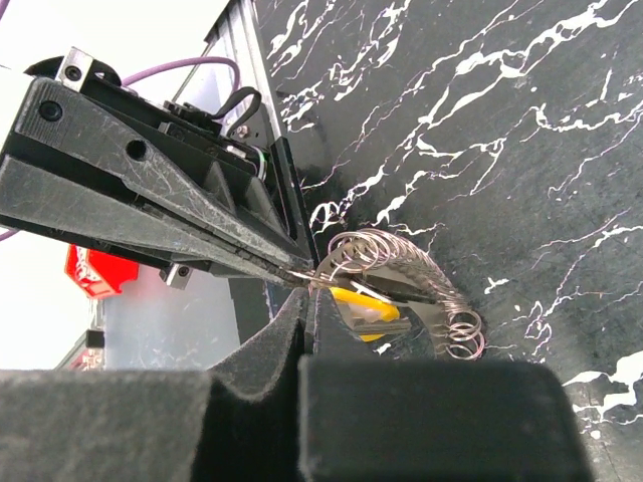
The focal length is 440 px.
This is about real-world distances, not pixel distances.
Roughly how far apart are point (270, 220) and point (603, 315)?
17.3 cm

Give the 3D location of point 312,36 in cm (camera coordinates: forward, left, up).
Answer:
(46.5, 0.9, 21.8)

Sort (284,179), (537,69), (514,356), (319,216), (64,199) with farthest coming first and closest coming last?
1. (284,179)
2. (319,216)
3. (537,69)
4. (514,356)
5. (64,199)

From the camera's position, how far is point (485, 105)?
29.1cm

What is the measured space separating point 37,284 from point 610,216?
1.271 m

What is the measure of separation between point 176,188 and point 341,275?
0.072 metres

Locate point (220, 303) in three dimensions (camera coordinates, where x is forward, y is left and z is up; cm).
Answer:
(48.4, 11.1, -6.9)

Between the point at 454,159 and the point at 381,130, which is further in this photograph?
the point at 381,130

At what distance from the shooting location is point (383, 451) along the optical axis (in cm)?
2.9

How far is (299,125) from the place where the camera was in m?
0.446

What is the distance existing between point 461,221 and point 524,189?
44 mm

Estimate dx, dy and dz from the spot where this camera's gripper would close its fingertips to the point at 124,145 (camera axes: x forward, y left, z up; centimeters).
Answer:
(1.9, 7.2, 5.6)

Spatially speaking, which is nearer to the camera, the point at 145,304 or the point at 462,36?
the point at 462,36

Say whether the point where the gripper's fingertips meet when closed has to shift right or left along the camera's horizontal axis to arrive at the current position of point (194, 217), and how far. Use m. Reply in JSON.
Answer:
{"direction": "left", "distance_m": 0.045}

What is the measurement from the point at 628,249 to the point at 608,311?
0.108 ft

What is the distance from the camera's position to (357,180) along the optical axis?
36.7 centimetres

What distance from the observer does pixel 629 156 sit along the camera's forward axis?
8.69 inches

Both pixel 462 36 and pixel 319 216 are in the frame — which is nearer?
pixel 462 36

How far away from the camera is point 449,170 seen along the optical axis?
11.85 inches

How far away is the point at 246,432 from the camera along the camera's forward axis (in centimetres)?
4.9

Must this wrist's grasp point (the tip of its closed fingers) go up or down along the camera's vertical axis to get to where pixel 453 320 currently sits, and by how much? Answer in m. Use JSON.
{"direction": "down", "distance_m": 0.029}

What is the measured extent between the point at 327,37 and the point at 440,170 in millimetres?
224

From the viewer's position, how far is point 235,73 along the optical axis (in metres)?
0.530

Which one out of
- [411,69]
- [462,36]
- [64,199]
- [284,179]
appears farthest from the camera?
[284,179]

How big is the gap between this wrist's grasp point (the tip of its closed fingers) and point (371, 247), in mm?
41

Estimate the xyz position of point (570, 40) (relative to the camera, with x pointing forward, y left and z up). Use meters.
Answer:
(0.257, -0.150, 0.121)

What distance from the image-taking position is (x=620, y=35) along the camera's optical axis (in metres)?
0.237
